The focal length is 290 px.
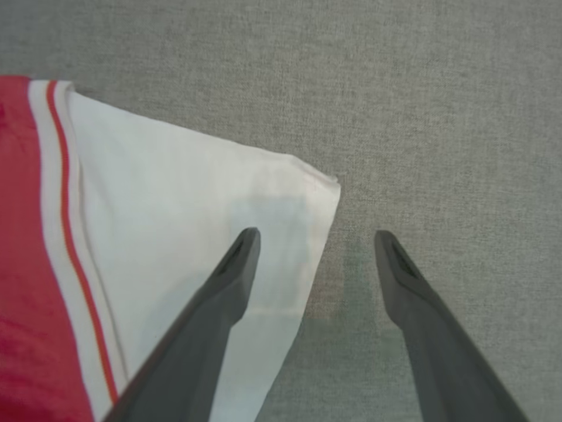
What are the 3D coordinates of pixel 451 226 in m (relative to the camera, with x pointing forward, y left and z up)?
(0.135, -0.085, -0.008)

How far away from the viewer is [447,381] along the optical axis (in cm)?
5.5

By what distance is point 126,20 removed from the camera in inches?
5.41

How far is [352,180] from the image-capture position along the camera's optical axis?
5.28 inches

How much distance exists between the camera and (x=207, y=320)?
0.239 ft

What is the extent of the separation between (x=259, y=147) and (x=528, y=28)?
167 millimetres

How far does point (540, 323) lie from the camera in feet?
0.450

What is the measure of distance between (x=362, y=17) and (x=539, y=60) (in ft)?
0.341

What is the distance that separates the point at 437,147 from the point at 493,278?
0.237 ft

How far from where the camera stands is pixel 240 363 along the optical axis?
13.0cm

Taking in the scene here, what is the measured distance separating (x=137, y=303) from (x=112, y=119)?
0.082 metres

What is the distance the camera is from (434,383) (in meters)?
0.058

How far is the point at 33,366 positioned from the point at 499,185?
23.4cm

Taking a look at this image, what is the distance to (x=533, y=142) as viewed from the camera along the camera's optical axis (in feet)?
0.458

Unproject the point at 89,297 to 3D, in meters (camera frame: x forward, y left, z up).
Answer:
(0.129, 0.082, -0.037)

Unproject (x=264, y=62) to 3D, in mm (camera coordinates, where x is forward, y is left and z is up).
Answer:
(137, 7, 71)

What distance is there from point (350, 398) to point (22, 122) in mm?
192

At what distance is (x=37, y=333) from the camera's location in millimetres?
127
